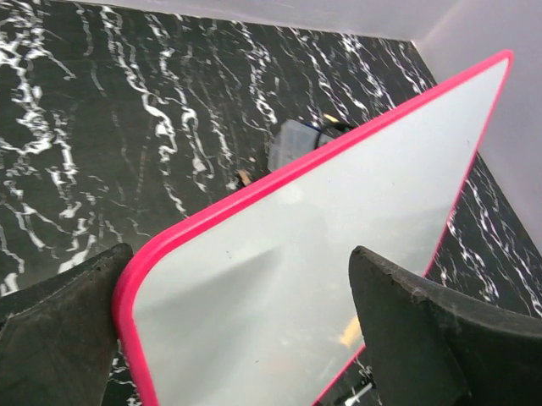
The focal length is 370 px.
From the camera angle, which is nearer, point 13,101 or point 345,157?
point 345,157

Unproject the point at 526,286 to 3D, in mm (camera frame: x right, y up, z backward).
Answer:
(474, -156, -708)

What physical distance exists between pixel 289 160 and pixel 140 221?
0.204 m

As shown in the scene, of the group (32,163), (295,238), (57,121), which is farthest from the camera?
(57,121)

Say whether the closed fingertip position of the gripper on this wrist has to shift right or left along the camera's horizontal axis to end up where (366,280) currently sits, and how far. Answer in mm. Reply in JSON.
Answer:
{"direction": "right", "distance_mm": 45}

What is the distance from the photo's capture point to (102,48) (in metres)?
0.443

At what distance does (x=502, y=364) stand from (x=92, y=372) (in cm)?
10.4

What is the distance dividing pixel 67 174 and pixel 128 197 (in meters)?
0.064

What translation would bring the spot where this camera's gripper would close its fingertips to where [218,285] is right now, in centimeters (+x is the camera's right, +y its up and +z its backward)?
(-0.9, -1.4, 0.1)

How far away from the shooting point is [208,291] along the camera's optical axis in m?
0.145

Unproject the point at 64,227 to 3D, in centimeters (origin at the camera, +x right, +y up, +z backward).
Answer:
(-19.8, -2.3, -33.6)

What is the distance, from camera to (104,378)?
0.376 ft

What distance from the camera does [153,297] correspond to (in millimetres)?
122

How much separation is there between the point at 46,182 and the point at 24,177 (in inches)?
0.77

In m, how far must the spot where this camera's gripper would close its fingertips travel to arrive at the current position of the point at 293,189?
0.034

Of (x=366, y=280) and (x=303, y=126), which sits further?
(x=303, y=126)

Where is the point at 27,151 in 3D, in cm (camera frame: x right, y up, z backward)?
(-24.2, 5.1, -34.6)

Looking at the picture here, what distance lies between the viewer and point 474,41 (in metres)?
0.849

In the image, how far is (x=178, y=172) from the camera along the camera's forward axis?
426 millimetres

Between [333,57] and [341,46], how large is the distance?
53 mm

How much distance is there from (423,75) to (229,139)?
59.3 centimetres

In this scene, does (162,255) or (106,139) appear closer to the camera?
(162,255)

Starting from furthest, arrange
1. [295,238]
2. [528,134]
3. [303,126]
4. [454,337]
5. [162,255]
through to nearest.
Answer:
[528,134]
[303,126]
[295,238]
[162,255]
[454,337]

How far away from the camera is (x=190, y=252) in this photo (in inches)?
4.97

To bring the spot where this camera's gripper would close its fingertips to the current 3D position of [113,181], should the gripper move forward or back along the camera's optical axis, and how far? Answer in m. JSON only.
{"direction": "forward", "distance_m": 0.232}

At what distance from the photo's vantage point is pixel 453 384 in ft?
0.251

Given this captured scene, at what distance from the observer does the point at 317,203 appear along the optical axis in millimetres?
177
